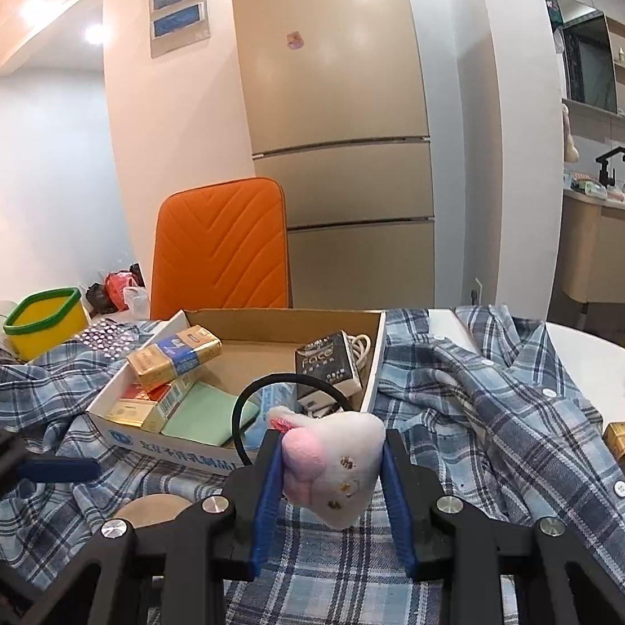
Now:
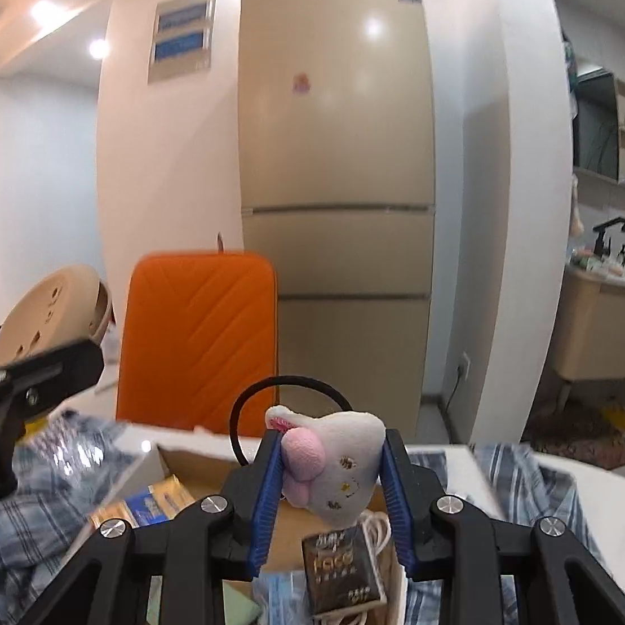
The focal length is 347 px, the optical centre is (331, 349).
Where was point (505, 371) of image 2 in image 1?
[514, 291]
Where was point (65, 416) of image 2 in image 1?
[105, 323]
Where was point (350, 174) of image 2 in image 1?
[348, 113]
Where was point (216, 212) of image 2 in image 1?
[231, 165]
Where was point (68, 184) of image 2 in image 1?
[83, 162]
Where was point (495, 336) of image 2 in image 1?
[500, 256]
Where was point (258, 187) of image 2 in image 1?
[266, 132]
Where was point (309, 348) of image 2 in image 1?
[324, 273]
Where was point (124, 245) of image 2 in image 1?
[146, 206]
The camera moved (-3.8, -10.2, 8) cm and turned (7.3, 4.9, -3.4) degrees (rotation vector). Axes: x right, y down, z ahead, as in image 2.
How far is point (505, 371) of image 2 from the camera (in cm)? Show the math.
Same point in image 1: (514, 291)
Lens distortion: too large to triangulate
Depth by eye: about 109.6 cm
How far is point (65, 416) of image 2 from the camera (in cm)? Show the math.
Same point in image 1: (105, 323)
Lens distortion: too large to triangulate
Depth by eye: about 37.8 cm
